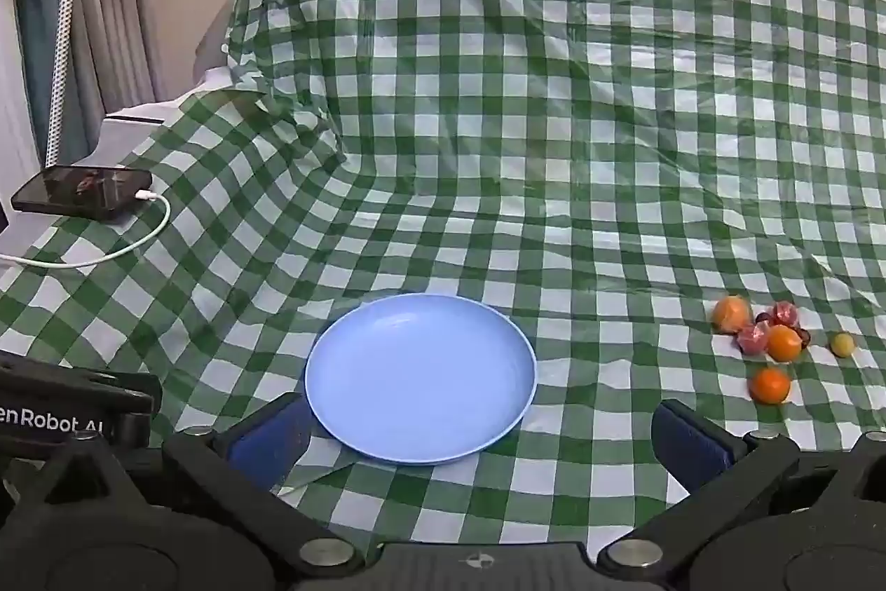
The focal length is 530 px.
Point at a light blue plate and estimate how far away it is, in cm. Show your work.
Pixel: (418, 378)
Opposite edges: (305, 383), (535, 374)
Span in the image = √((535 - 305)² + (383 - 374)²) = 230 px
Actual span ≈ 20.0 cm
Depth = focal length · actual span / span in the image = 530 · 20.0 / 230 = 46.1 cm
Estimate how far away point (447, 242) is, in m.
0.635
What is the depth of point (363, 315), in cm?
50.1
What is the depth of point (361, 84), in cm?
70.4
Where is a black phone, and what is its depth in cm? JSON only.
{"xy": [87, 192], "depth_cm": 39.6}
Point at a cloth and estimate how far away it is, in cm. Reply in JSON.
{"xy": [585, 116], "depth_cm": 69.5}
